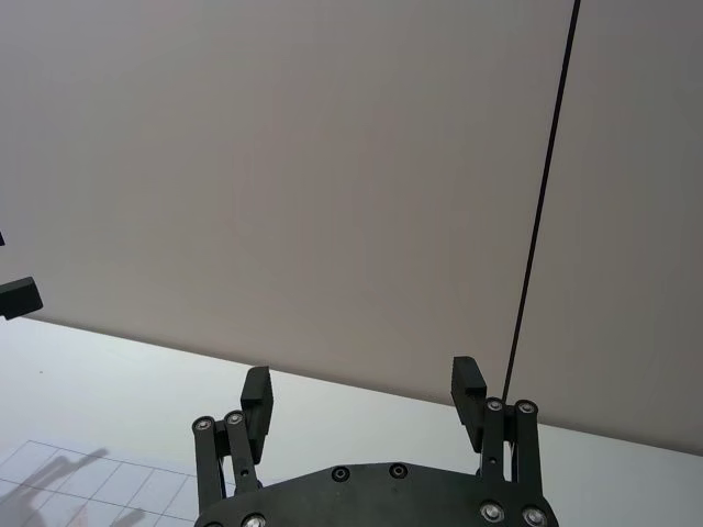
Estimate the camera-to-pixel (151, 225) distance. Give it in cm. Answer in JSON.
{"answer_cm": 54}

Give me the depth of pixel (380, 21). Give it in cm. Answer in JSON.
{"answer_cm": 41}

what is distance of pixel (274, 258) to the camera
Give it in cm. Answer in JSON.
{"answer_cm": 51}

